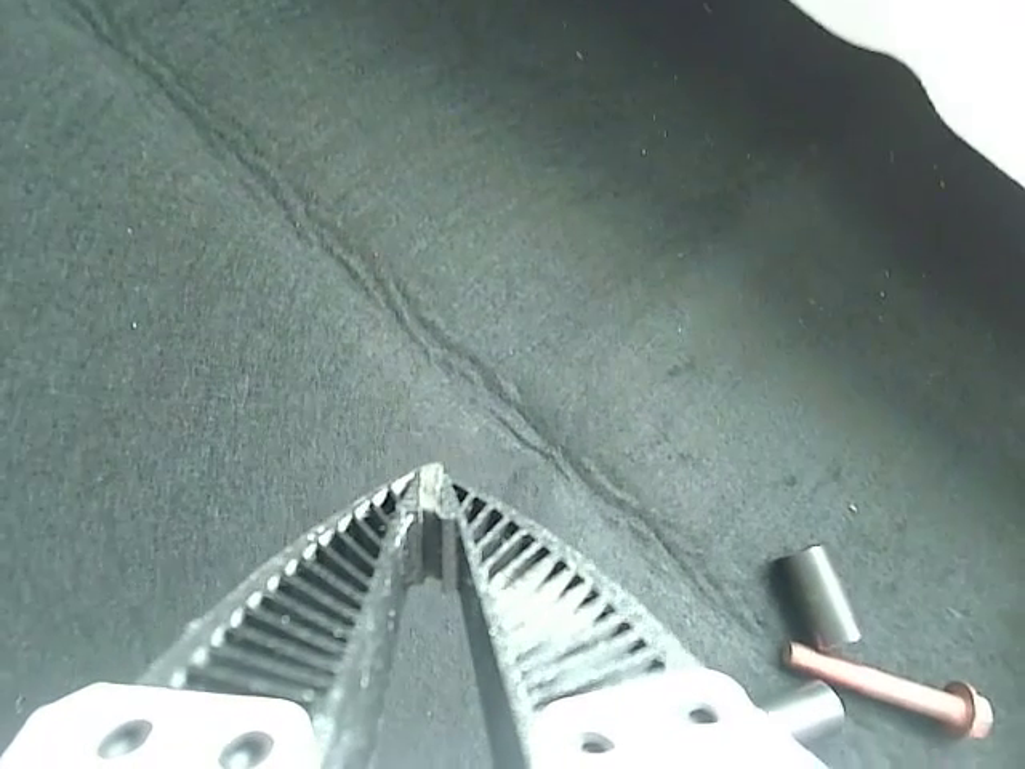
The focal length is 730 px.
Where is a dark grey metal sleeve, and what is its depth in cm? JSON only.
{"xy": [817, 588], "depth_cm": 24.0}
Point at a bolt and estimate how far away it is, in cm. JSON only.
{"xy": [955, 705], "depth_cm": 24.0}
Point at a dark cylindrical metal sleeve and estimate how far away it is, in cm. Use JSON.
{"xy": [809, 712], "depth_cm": 22.5}
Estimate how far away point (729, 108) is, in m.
0.296
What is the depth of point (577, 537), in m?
0.234
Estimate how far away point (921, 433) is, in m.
0.275
